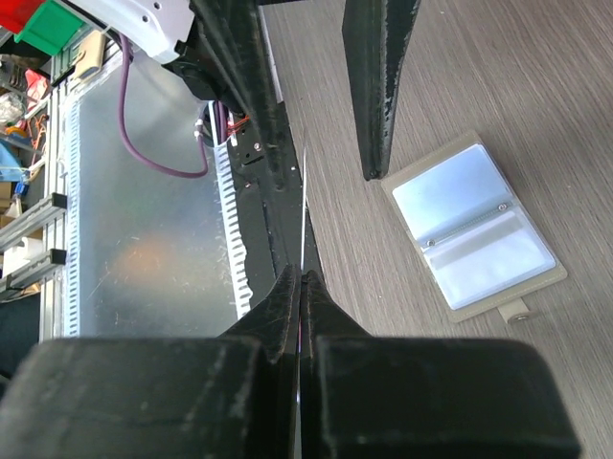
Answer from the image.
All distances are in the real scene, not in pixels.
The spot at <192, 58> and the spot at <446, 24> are 11.1 in apart.
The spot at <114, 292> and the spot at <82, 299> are 3.4 in apart.
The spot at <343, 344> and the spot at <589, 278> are 13.9 in apart.
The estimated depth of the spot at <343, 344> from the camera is 1.4 in.
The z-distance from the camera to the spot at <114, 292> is 23.7 in.
